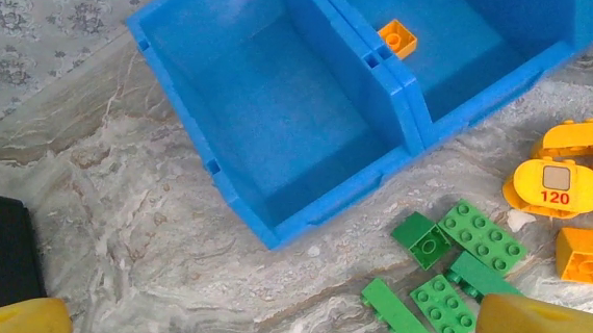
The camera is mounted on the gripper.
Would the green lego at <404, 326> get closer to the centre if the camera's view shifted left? no
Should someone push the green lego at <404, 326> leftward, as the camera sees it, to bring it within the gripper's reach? yes
